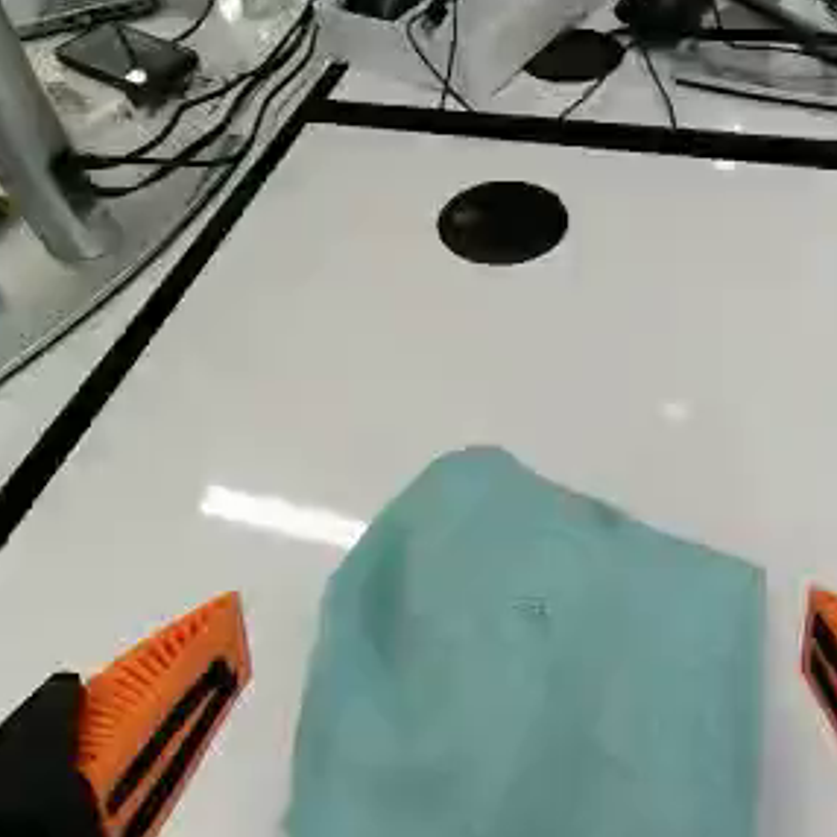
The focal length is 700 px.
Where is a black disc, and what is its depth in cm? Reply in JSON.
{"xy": [498, 223], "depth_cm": 46.6}
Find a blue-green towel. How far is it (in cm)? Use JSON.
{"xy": [531, 736], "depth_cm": 25.0}
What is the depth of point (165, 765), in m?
0.141
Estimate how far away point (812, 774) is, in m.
0.267
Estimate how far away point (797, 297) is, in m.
0.417
